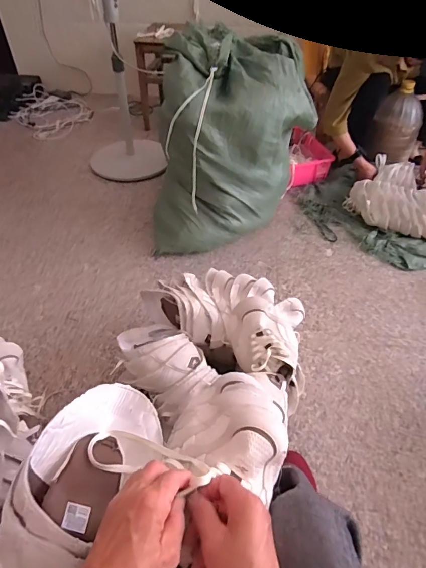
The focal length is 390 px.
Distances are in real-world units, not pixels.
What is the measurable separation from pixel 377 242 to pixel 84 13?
190.6 centimetres

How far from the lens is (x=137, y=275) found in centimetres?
129.1

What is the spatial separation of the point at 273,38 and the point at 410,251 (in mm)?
861

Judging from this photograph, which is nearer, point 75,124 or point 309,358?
point 309,358

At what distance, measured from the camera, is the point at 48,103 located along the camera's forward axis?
216.4 centimetres

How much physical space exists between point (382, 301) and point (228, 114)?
2.490ft

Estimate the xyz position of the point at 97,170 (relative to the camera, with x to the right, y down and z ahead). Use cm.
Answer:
(-50.9, -50.0, 170.8)

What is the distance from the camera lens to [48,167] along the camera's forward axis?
1778 millimetres

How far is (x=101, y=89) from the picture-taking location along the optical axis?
7.438 feet

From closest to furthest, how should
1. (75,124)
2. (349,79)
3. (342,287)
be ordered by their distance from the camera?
(342,287), (349,79), (75,124)

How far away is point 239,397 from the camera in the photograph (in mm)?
473

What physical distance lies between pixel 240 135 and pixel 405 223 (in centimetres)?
74.1

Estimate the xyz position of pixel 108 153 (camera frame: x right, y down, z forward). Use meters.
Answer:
(-0.480, -0.598, 1.775)

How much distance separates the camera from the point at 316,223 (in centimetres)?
152.9

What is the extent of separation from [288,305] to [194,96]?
25.57 inches

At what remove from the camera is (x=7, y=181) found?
1.646m

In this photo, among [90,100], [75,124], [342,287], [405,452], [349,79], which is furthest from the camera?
[90,100]

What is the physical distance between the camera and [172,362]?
79.4cm

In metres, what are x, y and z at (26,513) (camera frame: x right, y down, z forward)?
(-0.164, 0.202, 0.341)

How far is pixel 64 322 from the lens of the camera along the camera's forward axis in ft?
3.774

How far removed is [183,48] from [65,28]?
1330 mm

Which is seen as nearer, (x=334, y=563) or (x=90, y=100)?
(x=334, y=563)

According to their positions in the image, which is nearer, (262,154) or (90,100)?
(262,154)
